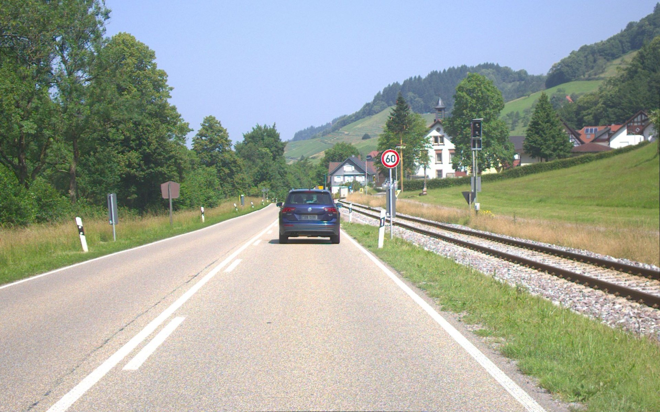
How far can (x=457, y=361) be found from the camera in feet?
36.0

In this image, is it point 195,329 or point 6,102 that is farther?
point 6,102

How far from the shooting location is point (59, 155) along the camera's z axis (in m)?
78.5

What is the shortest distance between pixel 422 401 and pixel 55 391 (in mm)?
2846

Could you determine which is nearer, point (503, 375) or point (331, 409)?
point (331, 409)

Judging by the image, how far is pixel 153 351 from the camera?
37.6 ft

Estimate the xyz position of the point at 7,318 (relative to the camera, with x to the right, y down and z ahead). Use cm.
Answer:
(-410, 149, 1507)

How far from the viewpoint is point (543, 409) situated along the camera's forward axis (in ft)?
28.3

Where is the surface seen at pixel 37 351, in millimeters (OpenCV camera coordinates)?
(-2861, 1470, 11617)

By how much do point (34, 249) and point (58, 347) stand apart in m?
15.4

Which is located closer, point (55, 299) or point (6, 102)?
point (55, 299)

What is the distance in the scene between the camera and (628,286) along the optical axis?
72.4ft

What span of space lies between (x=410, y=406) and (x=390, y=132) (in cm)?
2929

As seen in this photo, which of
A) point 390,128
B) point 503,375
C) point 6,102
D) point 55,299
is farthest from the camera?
point 6,102

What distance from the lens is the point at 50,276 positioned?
23356 mm

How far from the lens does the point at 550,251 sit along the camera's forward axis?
3509 cm

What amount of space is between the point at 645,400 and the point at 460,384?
1539mm

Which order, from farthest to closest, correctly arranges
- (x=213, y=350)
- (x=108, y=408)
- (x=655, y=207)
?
(x=655, y=207) → (x=213, y=350) → (x=108, y=408)

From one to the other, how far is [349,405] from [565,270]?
19.1 m

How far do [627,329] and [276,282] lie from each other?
7589 mm

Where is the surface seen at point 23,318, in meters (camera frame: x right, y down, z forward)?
(-3.86, 1.47, 14.94)

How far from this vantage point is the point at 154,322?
14.2m

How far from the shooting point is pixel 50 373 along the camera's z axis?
10021 mm
